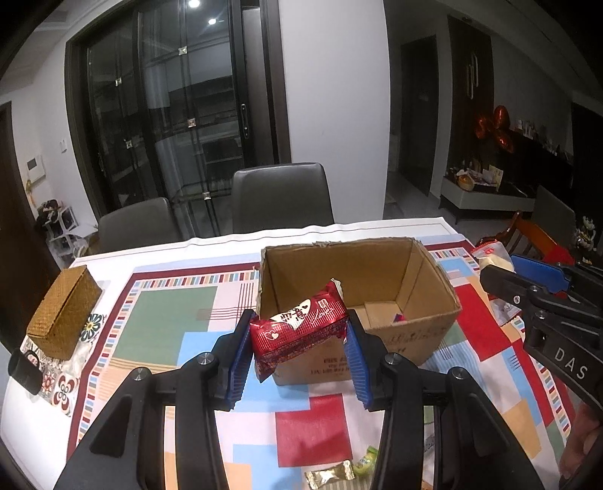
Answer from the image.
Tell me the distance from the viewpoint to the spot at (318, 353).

9.1 inches

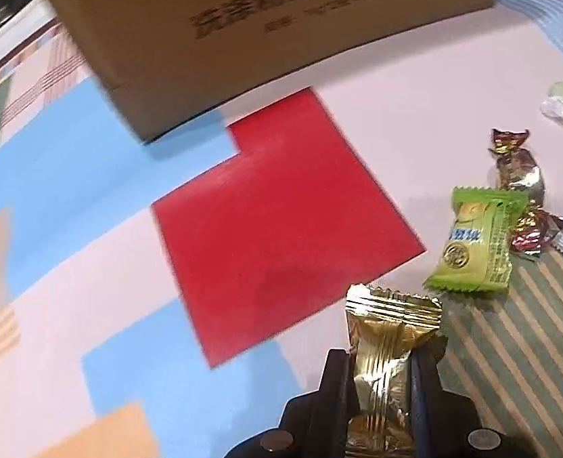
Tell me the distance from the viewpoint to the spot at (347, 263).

6.2 inches

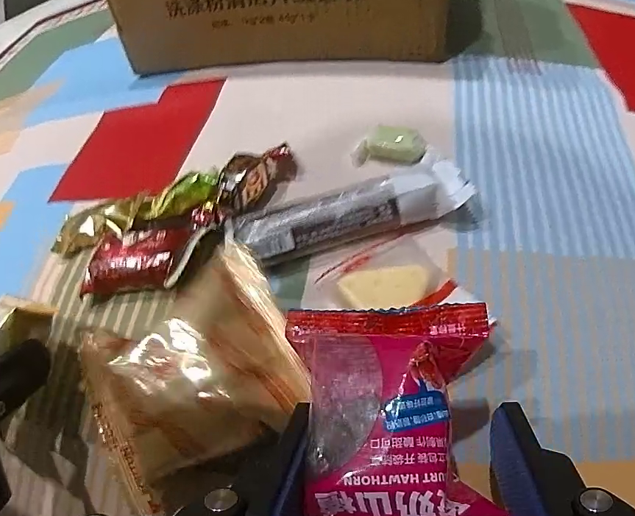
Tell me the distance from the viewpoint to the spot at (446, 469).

3.4 inches

